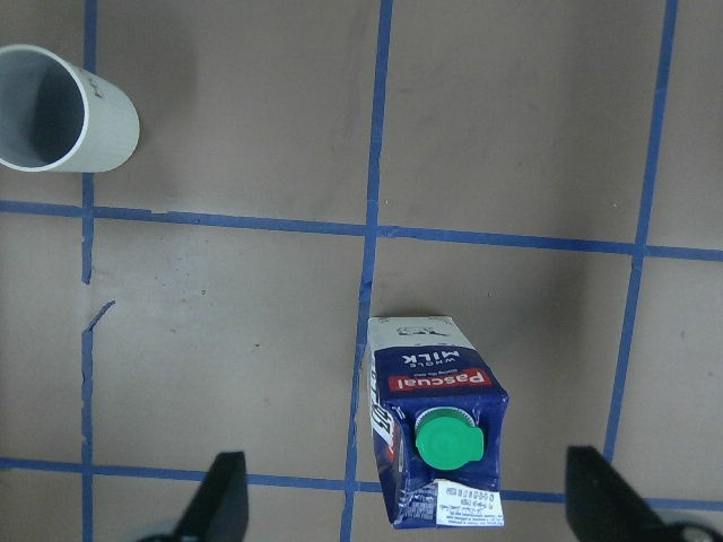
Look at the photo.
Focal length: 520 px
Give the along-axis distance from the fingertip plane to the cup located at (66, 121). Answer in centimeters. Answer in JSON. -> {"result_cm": 29.5}
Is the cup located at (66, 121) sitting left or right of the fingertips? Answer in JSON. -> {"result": "left"}
